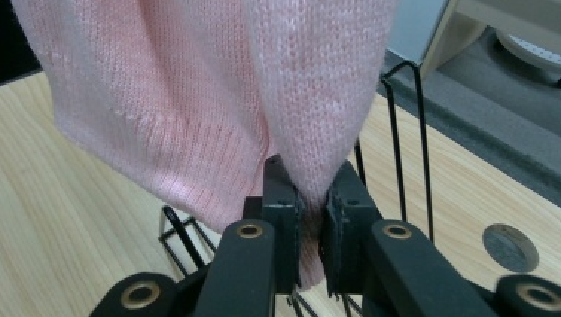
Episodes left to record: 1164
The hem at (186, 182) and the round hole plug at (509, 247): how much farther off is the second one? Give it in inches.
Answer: 6 inches
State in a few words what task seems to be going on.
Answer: handling a pink knitted item
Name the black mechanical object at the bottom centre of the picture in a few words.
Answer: a two-fingered gripper
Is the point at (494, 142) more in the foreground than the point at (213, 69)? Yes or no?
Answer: No
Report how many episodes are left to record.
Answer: There are 1164 episodes left to record.
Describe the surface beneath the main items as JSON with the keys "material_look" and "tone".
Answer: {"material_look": "wood grain", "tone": "light"}
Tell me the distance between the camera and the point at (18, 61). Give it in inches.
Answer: 48 inches
